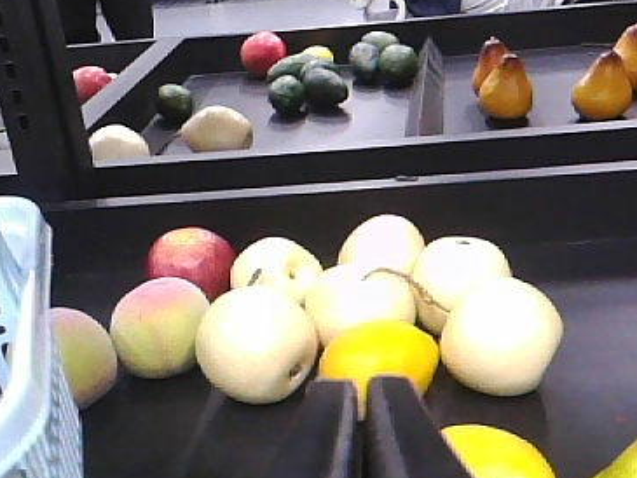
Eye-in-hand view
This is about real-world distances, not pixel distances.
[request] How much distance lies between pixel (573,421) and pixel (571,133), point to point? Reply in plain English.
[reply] A string stretched from pixel (573,421) to pixel (571,133) would measure 40.4 centimetres.
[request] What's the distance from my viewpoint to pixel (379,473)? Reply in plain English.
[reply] Relative to the camera, pixel (379,473) sits at a depth of 9.6 centimetres.
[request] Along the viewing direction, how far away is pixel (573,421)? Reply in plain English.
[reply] The distance between the lens and pixel (573,421) is 56.8 centimetres.
